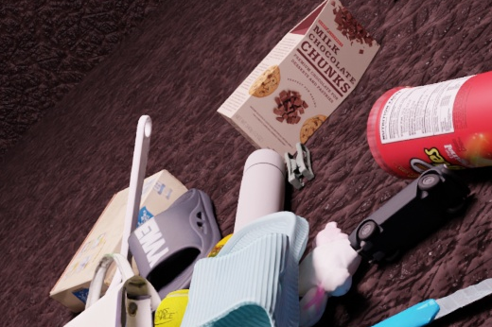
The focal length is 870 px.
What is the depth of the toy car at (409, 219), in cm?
75.1
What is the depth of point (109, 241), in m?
1.26
